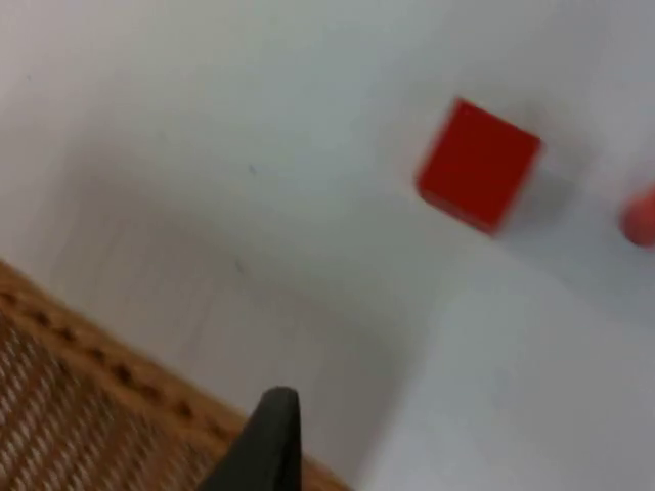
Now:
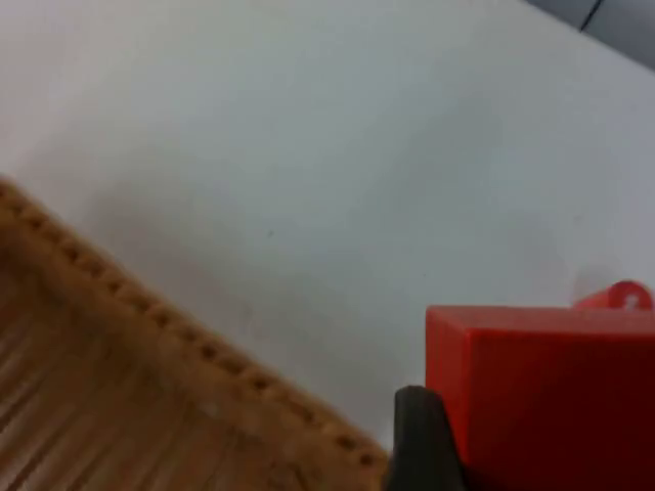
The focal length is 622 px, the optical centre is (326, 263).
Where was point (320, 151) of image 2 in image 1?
[305, 65]
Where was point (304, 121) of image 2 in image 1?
[282, 30]
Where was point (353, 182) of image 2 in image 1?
[347, 96]
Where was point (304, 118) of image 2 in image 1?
[281, 26]
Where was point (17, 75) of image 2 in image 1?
out of view
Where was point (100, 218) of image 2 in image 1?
[79, 184]
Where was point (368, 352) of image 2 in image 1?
[384, 297]
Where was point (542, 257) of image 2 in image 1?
[591, 152]
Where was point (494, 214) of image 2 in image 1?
[525, 107]
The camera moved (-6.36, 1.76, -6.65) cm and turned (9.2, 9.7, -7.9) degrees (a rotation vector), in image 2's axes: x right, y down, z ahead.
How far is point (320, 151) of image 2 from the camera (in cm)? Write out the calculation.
Match in image 1: (305, 65)
Lens distortion: small
Without the rotation = (305, 65) rotated by (-9.2, -9.7, 7.9) degrees = (221, 160)
Disparity in x = 221 − 320 = -99 px
Pixels from centre = 221 − 326 = -105 px
Depth = (focal length × move right − pixels from centre × move ahead) / disparity = (622 × (-6.36) − (-105) × (-6.65)) / (-99) = (-3955.92 − 698.25) / (-99) = -4654.17 / (-99) = 47.0 cm
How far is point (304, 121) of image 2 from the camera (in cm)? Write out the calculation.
Match in image 1: (282, 30)
Lens distortion: small
Without the rotation = (282, 30) rotated by (-9.2, -9.7, 7.9) degrees = (204, 124)
Disparity in x = 204 − 304 = -100 px
Pixels from centre = 204 − 326 = -122 px
Depth = (focal length × move right − pixels from centre × move ahead) / disparity = (622 × (-6.36) − (-122) × (-6.65)) / (-100) = (-3955.92 − 811.3) / (-100) = -4767.22 / (-100) = 47.7 cm
